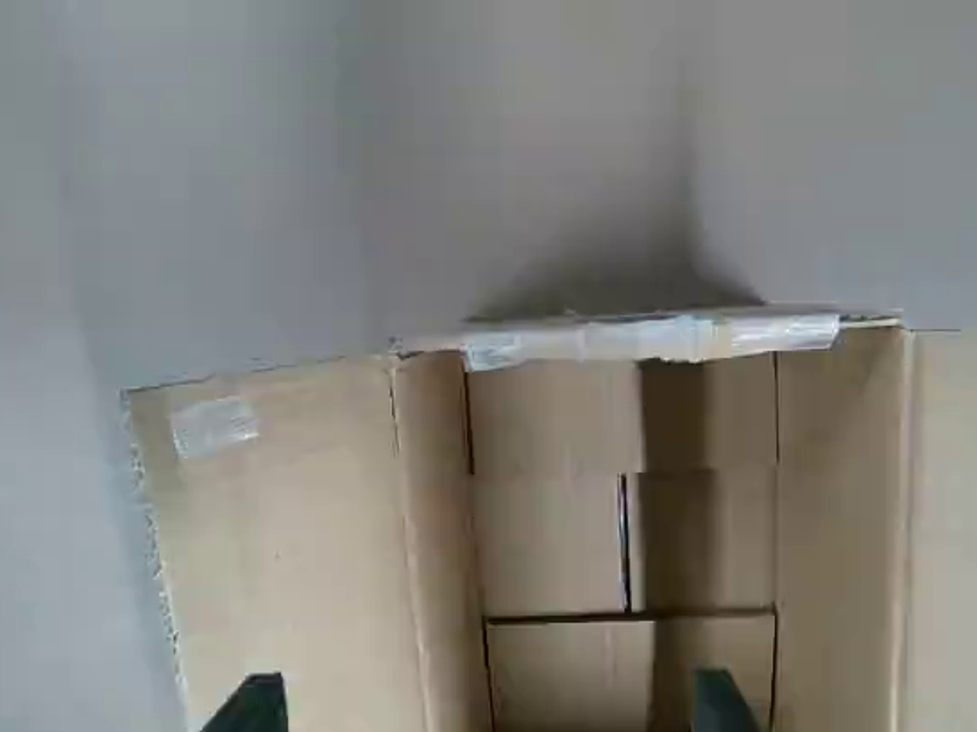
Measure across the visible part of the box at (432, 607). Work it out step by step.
Actual size ≈ 31.1 cm
Endpoints: (178, 643), (905, 542)
Apparent size = sqrt((905 - 178)^2 + (643 - 542)^2) = 734 px
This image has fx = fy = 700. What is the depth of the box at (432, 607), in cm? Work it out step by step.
Depth = focal length * actual size / apparent size = 700 * 31.1 / 734 = 29.7 cm
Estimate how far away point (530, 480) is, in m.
0.527
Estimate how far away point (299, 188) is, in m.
0.490
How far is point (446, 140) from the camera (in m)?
0.480
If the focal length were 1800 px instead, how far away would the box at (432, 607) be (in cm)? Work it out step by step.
Depth = focal length * actual size / apparent size = 1800 * 31.1 / 734 = 76.3 cm
